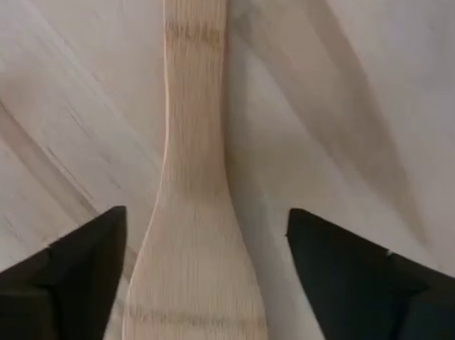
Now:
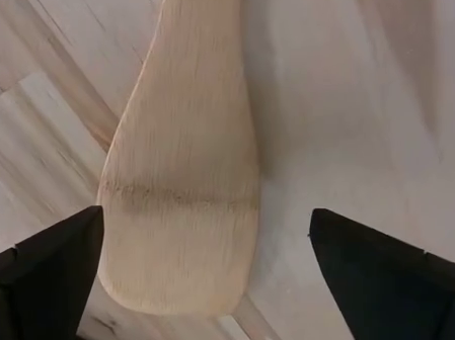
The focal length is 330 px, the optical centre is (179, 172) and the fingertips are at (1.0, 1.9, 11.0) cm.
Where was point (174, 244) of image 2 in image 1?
out of view
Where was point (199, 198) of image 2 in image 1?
[210, 320]
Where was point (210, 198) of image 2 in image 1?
[220, 319]
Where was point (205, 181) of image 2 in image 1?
[211, 307]
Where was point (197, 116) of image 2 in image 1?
[198, 252]
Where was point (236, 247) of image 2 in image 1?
out of view
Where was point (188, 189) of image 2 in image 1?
[201, 313]
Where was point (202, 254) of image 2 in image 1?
out of view
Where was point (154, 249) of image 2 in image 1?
out of view
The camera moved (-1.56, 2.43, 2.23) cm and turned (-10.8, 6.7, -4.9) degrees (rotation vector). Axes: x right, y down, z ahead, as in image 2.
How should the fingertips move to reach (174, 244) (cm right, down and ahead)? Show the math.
Match in image 1: out of view, so can't triangulate
Depth by eye ~ 12.3 cm
Right of the camera = (x - centre x) * depth / focal length = (174 - 179) * 12.3 / 330 = -0.2 cm
Down from the camera = (y - centre y) * depth / focal length = (244 - 172) * 12.3 / 330 = 2.7 cm
From the fingertips = (right, down, depth) - fingertips = (-0.2, 2.7, 12.3) - (1.0, 1.9, 11.0) = (-1.2, 0.8, 1.3) cm
Between the fingers? maybe
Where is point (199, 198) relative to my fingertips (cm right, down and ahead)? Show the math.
Match in image 1: (210, 320)
Lens distortion: small
Corrected for the turn = (210, 320) rotated by (10.8, -6.7, 4.9) degrees = (161, 250)
Parallax in y = 250 - 198 = 52 px
Pixels from centre = 250 - 172 = 78 px
Depth = (focal length * move down - pixels from centre * move ahead) / parallax = (330 * 2.43 - 78 * 2.23) / 52 = (801.9 - 173.94) / 52 = 627.96 / 52 = 12.1 cm
Right of the camera = (x - centre x) * depth / focal length = (199 - 179) * 12.1 / 330 = 0.7 cm
Down from the camera = (y - centre y) * depth / focal length = (198 - 172) * 12.1 / 330 = 1.0 cm
From the fingertips = (right, down, depth) - fingertips = (0.7, 1.0, 12.1) - (1.0, 1.9, 11.0) = (-0.3, -0.9, 1.1) cm
Between the fingers? maybe
